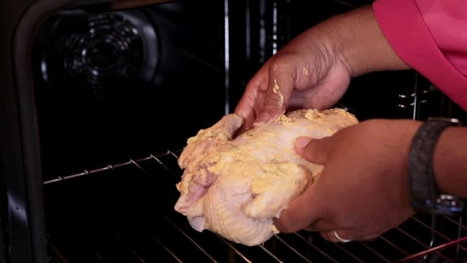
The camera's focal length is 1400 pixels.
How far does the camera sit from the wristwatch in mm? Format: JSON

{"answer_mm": 1000}

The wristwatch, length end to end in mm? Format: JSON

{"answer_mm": 66}

